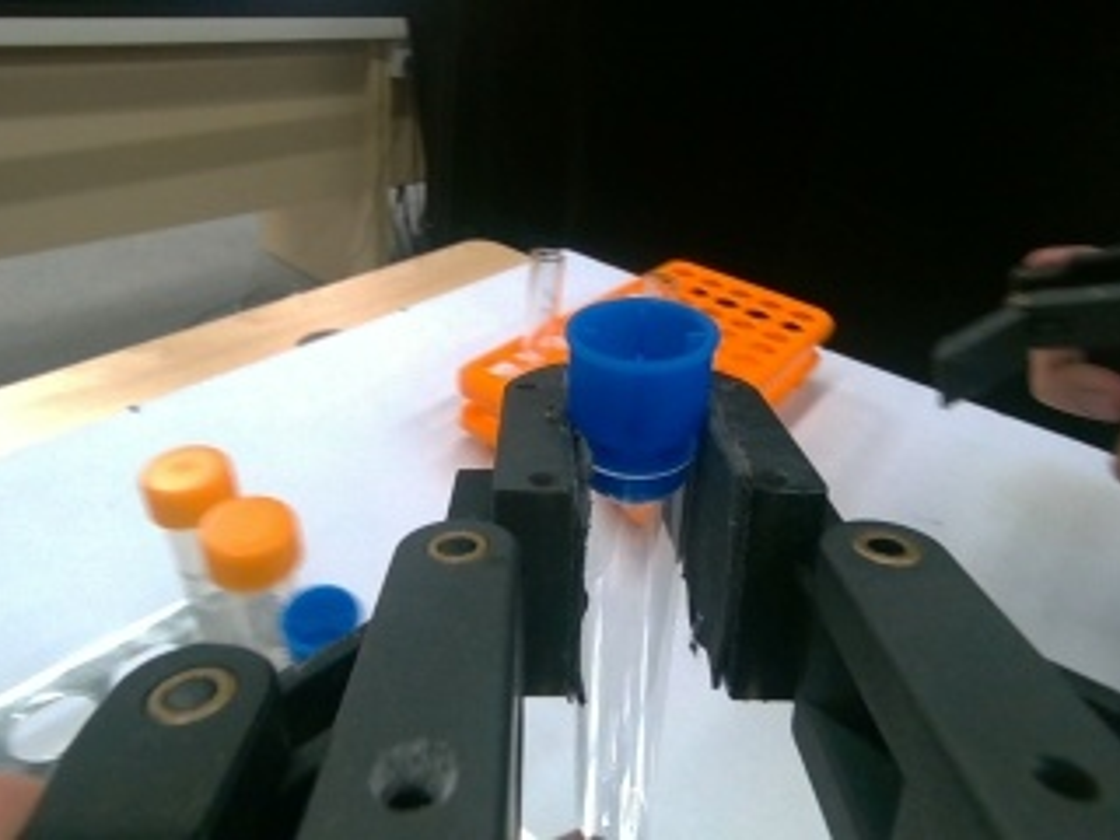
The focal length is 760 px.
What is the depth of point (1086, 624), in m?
0.349
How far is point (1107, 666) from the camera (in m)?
0.328
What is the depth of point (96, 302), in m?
1.549
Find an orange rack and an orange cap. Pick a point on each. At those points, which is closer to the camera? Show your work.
Orange rack: pixel (775, 327), depth ~ 47.6 cm
Orange cap: pixel (187, 481), depth ~ 17.9 cm
Comparison: 17.9 < 47.6
Closer to the camera: orange cap
